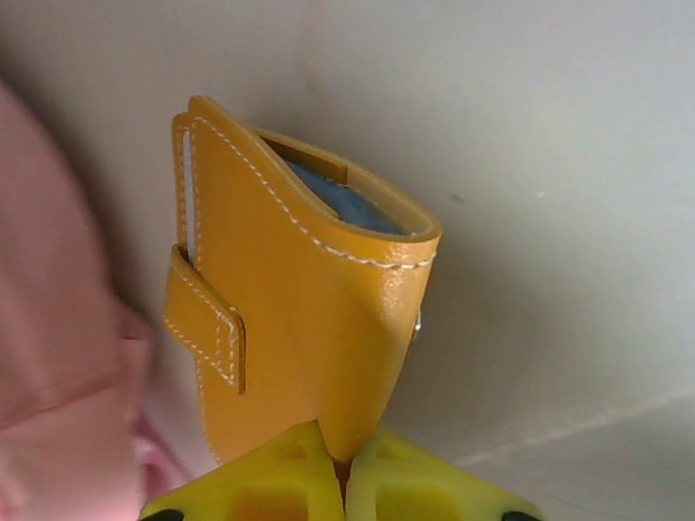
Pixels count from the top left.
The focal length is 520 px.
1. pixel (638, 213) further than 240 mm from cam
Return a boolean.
False
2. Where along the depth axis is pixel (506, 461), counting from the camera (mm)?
132 mm.
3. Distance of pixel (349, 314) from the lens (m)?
0.07 m.
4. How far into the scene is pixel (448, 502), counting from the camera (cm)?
7 cm.
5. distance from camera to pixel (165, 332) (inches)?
7 in.
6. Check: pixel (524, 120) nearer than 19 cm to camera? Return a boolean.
True
